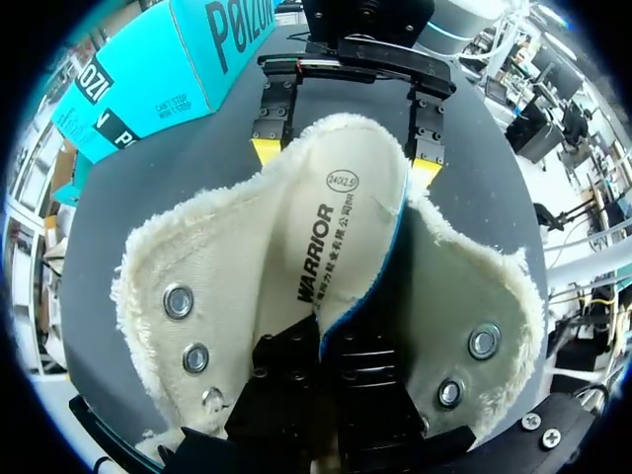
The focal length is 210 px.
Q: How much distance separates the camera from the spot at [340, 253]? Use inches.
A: 3.9 inches
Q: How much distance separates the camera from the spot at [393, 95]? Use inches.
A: 7.3 inches
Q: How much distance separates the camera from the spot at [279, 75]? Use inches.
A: 4.2 inches
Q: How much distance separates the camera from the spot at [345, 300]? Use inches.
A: 3.7 inches
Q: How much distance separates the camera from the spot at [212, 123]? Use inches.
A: 6.8 inches
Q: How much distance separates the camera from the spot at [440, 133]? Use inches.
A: 4.3 inches
